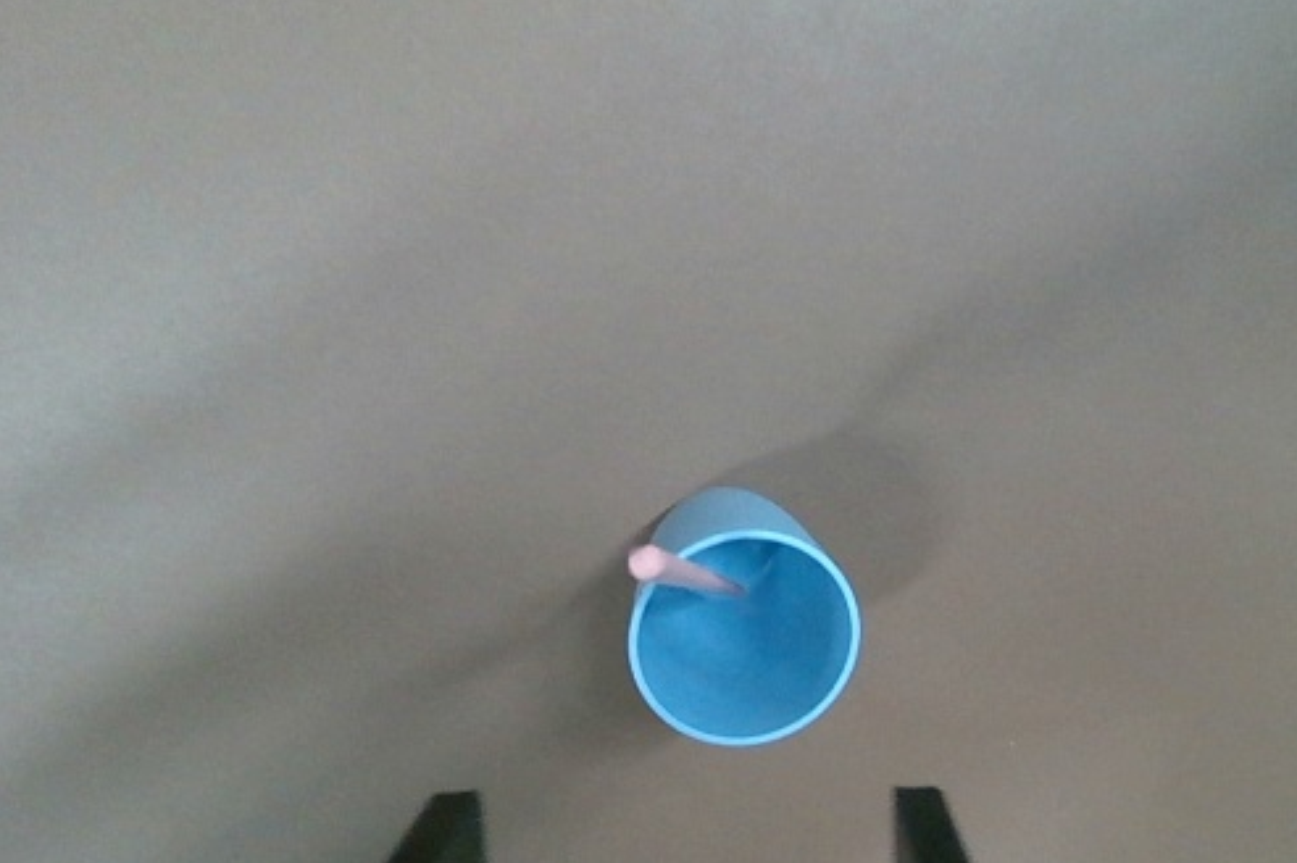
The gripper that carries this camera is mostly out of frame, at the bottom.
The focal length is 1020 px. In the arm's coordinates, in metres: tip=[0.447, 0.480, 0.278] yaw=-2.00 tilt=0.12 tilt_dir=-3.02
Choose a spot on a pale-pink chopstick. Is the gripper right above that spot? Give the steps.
Pale-pink chopstick: pixel (682, 574)
Going straight down, the gripper lands at: (681, 454)
Offset right in the image ≈ -0.001 m
Offset up in the image ≈ -0.016 m
Image right, in the arm's axes = (cos(yaw), sin(yaw)) = (cos(-2.00), sin(-2.00)) = (-0.416, -0.909)
Image up, in the arm's axes = (-sin(yaw), cos(yaw)) = (0.909, -0.416)
Move = offset right · image right + offset up · image up = -0.001 · (-0.416, -0.909) + (-0.016) · (0.909, -0.416) = (-0.014, 0.008) m
Goal = tip + move = (0.447, 0.480) + (-0.014, 0.008) = (0.433, 0.488) m
Distance to move = √((-0.014)² + 0.008²) = 0.016 m
Lined up (within 0.02 m)? 0.016 < 0.02, so yes
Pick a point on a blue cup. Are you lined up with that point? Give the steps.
Blue cup: pixel (745, 640)
Going straight down, the gripper lands at: (681, 454)
Offset right in the image ≈ 0.024 m
Offset up in the image ≈ -0.071 m
Image right, in the arm's axes = (cos(yaw), sin(yaw)) = (cos(-2.00), sin(-2.00)) = (-0.416, -0.909)
Image up, in the arm's axes = (-sin(yaw), cos(yaw)) = (0.909, -0.416)
Move = offset right · image right + offset up · image up = 0.024 · (-0.416, -0.909) + (-0.071) · (0.909, -0.416) = (-0.075, 0.008) m
Goal = tip + move = (0.447, 0.480) + (-0.075, 0.008) = (0.372, 0.488) m
Distance to move = √((-0.075)² + 0.008²) = 0.075 m
Lined up (within 0.02 m)? 0.075 ≥ 0.02, so no
